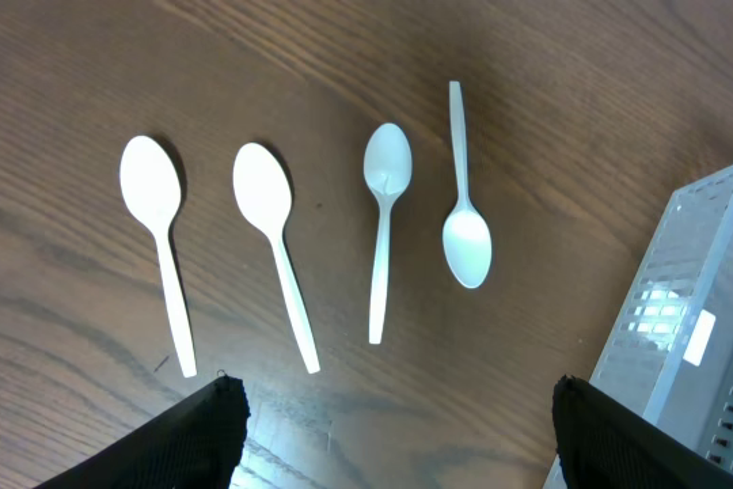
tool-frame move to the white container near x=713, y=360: 0.261 m right, 0.171 m down and 0.211 m forward
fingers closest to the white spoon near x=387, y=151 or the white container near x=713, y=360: white spoon
